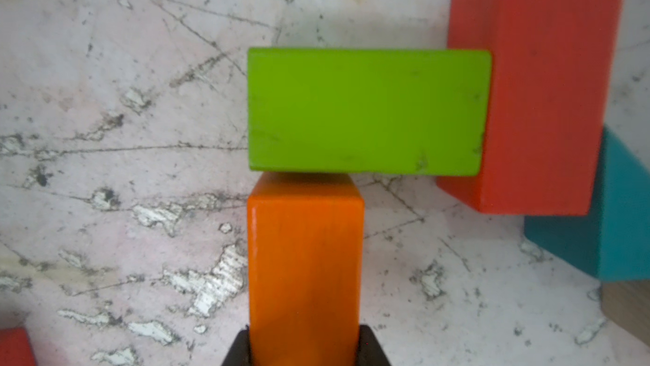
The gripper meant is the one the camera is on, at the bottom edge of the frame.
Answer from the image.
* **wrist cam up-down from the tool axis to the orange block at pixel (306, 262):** Up: 3.1 centimeters
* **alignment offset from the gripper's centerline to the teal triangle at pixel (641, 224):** Right: 8.9 centimeters and up: 3.9 centimeters
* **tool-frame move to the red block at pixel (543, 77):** Right: 5.9 centimeters, up: 7.2 centimeters and forward: 1.6 centimeters
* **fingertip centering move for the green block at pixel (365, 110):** Right: 1.6 centimeters and up: 6.4 centimeters
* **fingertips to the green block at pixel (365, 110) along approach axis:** 1.5 centimeters
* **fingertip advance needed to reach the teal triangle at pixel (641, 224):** 0.6 centimeters
